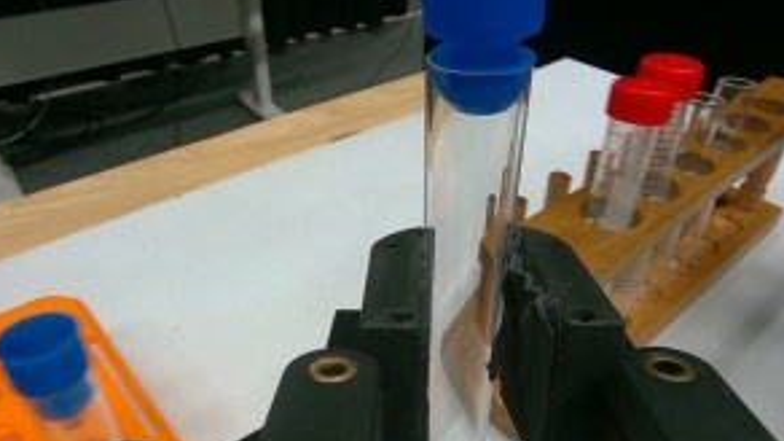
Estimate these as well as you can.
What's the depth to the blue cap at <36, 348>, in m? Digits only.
0.118
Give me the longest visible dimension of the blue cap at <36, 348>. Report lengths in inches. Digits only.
0.9
